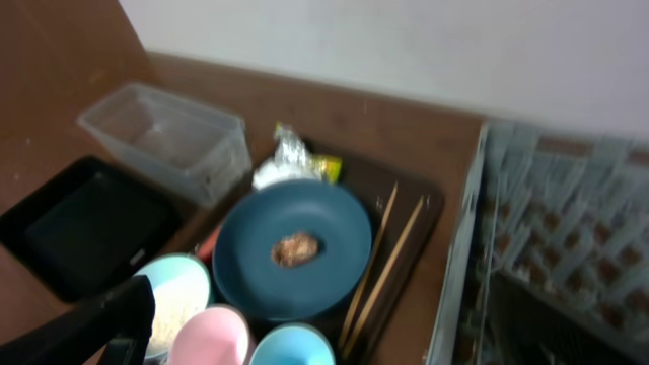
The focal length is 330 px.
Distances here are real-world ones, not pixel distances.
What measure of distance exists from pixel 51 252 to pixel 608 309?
747mm

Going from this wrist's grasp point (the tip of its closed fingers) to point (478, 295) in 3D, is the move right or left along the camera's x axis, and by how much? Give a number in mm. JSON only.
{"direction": "right", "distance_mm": 180}

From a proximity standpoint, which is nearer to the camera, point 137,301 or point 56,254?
point 137,301

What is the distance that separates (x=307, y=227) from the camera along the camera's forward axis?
0.475 metres

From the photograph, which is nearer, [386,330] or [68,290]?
[386,330]

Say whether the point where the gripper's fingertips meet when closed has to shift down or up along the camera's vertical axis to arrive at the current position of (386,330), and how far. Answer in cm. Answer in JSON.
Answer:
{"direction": "down", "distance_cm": 13.5}

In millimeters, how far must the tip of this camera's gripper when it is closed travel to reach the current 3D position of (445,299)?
264

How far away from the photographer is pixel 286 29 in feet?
2.240

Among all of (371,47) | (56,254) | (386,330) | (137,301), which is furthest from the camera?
(371,47)

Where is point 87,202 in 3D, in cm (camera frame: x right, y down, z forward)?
(-41.2, 3.8, 57.6)

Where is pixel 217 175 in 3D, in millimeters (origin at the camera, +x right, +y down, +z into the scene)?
(-157, -7, 500)

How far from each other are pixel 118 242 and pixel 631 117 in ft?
2.606

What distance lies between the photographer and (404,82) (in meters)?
0.632

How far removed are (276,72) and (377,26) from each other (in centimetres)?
29.2

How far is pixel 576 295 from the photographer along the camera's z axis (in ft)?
1.174

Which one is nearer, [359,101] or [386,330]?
[386,330]

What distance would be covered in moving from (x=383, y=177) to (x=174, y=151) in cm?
40.3

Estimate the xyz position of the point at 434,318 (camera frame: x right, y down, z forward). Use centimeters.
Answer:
(13.0, 15.8, 37.6)

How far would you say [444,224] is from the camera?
0.454 m

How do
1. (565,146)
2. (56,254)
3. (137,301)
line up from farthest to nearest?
1. (56,254)
2. (565,146)
3. (137,301)

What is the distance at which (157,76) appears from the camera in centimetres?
86.8

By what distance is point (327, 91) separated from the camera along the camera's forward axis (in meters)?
0.709

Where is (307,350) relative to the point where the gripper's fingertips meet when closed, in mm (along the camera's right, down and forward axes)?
(-12, 124, 212)

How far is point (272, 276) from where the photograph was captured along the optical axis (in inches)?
17.07

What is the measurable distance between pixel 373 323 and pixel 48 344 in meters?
0.359

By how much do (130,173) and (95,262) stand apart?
0.185 meters

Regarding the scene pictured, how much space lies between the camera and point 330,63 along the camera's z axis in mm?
688
